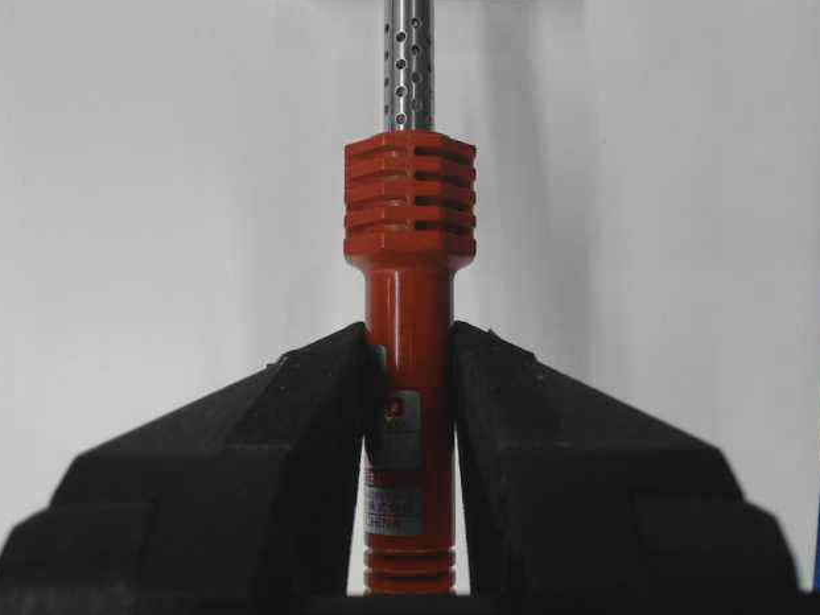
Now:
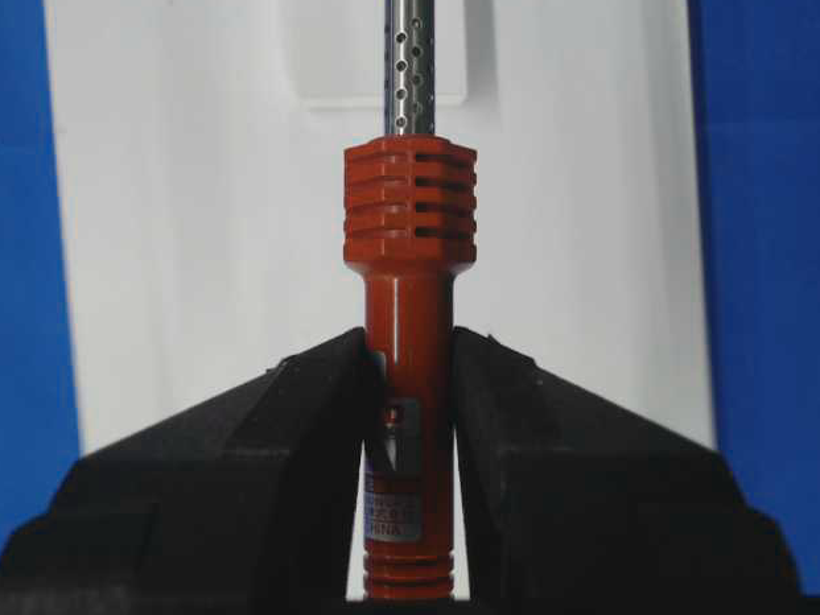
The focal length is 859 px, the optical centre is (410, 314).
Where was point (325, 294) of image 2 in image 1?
[313, 262]
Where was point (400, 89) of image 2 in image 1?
moved
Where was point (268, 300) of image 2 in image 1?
[232, 266]
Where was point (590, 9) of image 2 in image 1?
out of view
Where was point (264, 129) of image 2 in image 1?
[232, 17]
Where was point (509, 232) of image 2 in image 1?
[575, 184]
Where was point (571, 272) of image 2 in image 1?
[656, 244]
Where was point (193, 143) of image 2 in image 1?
[126, 32]
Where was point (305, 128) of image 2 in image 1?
[292, 18]
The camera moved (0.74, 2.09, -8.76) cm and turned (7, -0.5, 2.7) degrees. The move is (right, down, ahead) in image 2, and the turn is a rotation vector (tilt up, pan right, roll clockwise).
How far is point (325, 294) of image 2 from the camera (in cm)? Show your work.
Match in image 1: (313, 262)
Lens distortion: small
Corrected for the turn = (313, 262) rotated by (-7, 0.5, -2.7) degrees = (321, 371)
Disparity in y = 371 - 294 = 77 px
Pixels from centre = 371 - 314 = 57 px
Depth = (focal length * move down - pixels from centre * move ahead) / disparity = (859 * 2.09 - 57 * (-8.76)) / 77 = (1795.31 - (-499.32)) / 77 = 2294.63 / 77 = 29.8 cm
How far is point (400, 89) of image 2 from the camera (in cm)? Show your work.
Match in image 1: it moved, so can't triangulate
Estimated depth: about 15.6 cm
